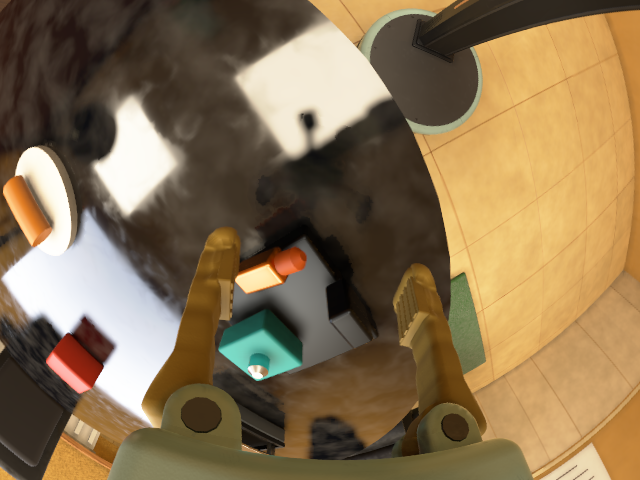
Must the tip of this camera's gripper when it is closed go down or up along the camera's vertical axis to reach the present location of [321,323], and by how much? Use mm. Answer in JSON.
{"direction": "down", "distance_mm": 52}

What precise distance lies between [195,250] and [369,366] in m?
0.218

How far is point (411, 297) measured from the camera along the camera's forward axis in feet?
0.375

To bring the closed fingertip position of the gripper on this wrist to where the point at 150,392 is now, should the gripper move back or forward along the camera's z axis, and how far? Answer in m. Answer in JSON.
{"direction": "back", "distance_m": 0.089}

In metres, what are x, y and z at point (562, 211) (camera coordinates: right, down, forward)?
(1.411, -0.166, 1.048)

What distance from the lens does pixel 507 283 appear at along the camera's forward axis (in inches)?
48.39

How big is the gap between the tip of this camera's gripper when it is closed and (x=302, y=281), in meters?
0.055

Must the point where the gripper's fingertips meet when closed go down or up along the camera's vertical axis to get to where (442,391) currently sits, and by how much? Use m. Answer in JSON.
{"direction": "down", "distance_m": 0.032}

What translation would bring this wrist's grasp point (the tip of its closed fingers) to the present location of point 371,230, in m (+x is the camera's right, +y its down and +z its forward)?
(0.038, -0.023, 0.061)

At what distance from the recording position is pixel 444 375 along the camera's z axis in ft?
0.237

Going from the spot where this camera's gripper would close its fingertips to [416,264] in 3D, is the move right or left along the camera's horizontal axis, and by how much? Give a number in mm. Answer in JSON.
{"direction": "right", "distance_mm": 49}

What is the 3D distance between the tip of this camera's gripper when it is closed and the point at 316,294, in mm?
62

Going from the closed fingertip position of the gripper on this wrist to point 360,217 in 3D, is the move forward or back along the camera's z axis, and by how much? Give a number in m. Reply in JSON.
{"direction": "forward", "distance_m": 0.056}

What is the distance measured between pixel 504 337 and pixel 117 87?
2134 millimetres

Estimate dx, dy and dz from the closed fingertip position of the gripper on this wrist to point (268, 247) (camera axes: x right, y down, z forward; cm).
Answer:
(-3.9, -1.1, 5.7)

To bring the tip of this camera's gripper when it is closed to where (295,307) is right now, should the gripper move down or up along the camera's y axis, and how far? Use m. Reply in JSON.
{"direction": "down", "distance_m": 0.036}

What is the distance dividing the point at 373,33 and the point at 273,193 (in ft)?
2.306

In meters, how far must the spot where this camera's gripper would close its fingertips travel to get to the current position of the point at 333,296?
0.044

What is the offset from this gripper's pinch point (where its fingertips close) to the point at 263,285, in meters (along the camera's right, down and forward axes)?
(-0.035, 0.011, 0.019)

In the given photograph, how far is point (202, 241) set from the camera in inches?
7.62
